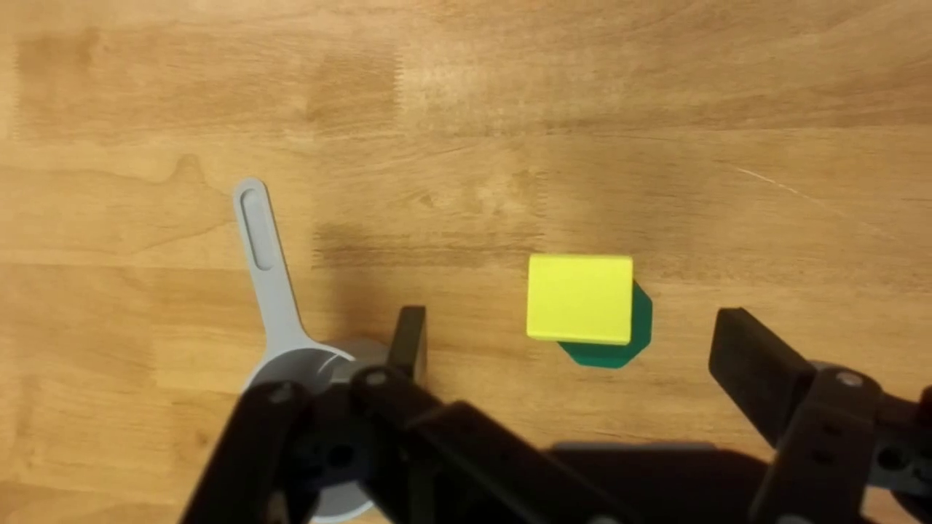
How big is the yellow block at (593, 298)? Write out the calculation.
Actual size ≈ 3.4 cm
Edge pixels: (527, 296), (631, 300)
Size in pixels = √((631 − 527)² + (300 − 296)²) = 104 px
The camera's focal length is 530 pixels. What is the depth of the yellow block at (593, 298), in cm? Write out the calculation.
Distance from the camera = focal length × actual size / size in pixels = 530 × 3.4 / 104 = 17.3 cm
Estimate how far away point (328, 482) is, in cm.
11.5
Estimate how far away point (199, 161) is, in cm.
33.1
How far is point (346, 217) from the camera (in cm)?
31.1
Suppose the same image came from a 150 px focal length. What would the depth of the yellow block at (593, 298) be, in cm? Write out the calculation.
Distance from the camera = focal length × actual size / size in pixels = 150 × 3.4 / 104 = 4.9 cm
